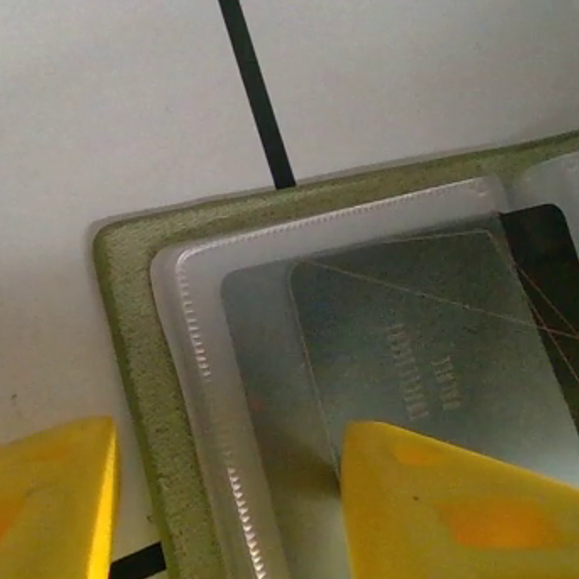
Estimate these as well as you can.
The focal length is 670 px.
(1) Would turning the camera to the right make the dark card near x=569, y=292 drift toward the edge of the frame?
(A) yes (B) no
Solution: (B) no
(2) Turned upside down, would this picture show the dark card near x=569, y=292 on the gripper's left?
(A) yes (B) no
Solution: (A) yes
